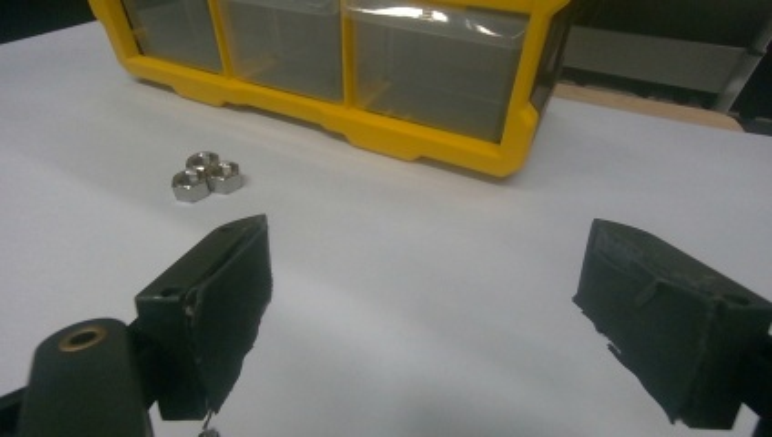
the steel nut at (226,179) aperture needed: 0.8 inches
